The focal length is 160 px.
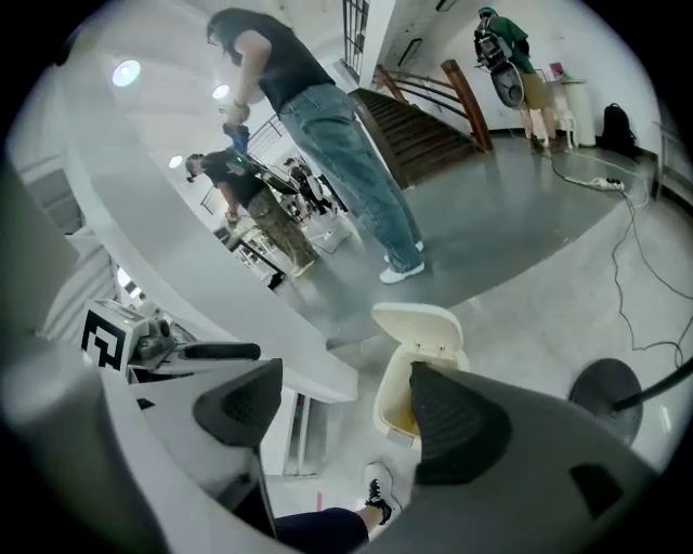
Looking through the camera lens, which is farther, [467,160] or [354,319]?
[467,160]

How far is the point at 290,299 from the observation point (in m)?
1.443

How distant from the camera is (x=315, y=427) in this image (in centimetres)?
75.5

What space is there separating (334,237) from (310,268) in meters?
0.566

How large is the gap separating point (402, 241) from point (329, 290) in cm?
65.3

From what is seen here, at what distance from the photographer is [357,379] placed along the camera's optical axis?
33.42 inches

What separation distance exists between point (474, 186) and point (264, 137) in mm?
6128

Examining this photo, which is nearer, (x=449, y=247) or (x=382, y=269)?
(x=449, y=247)

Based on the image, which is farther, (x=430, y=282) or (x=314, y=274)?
(x=314, y=274)

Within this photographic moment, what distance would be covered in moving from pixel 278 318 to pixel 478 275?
0.828m

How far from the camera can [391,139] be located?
2.308 meters

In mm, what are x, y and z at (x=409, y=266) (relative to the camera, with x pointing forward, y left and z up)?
(746, -296, 52)

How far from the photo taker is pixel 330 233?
2247 mm

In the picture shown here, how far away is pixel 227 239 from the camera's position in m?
1.619

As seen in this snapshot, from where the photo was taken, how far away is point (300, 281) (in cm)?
160.2

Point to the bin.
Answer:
(403, 379)

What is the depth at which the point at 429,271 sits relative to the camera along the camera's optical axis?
747mm

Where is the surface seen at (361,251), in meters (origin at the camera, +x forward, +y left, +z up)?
(1.311, -0.108, 0.214)
